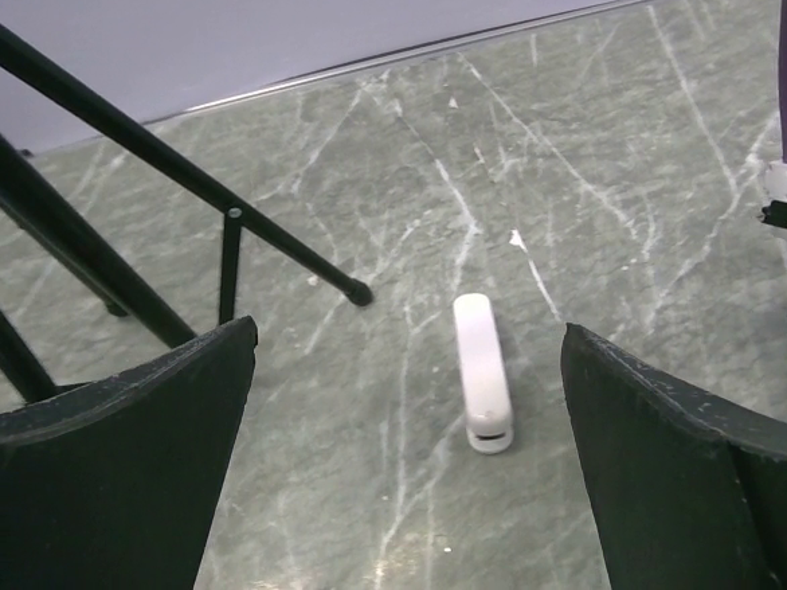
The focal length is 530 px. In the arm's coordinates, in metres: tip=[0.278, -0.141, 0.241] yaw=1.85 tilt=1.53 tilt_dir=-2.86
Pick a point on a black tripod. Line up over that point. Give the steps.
Black tripod: at (31, 200)
Spot straight below the gripper: (445, 517)
Error right in the image: about -0.171 m
Error up in the image: about 0.083 m
Image right, in the arm's axes = (cos(yaw), sin(yaw)) = (cos(1.85), sin(1.85)) = (-0.276, 0.961)
Image up, in the arm's axes = (-sin(yaw), cos(yaw)) = (-0.961, -0.276)
Move = error right * image right + error up * image up = -0.171 * (-0.276, 0.961) + 0.083 * (-0.961, -0.276) = (-0.033, -0.187) m
New position = tip + move = (0.278, -0.141) + (-0.033, -0.187) = (0.245, -0.328) m
Length of the move = sqrt((-0.033)^2 + (-0.187)^2) = 0.190 m
Lined up to begin with (within 0.02 m)? 0.190 >= 0.02, so no
